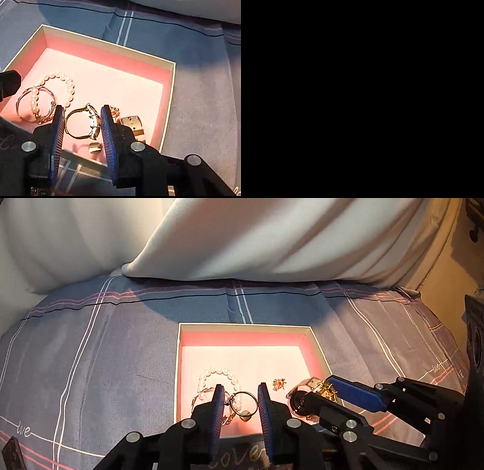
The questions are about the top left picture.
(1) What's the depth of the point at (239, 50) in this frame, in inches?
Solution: Roughly 12.9 in from the viewpoint.
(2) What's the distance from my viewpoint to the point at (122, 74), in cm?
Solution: I'd estimate 27.7 cm.
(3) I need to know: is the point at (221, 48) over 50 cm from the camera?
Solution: nope
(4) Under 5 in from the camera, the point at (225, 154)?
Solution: nope
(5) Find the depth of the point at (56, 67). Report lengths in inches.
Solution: Estimated at 10.5 in.
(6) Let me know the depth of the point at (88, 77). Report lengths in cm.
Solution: The point at (88, 77) sits about 26.7 cm away.
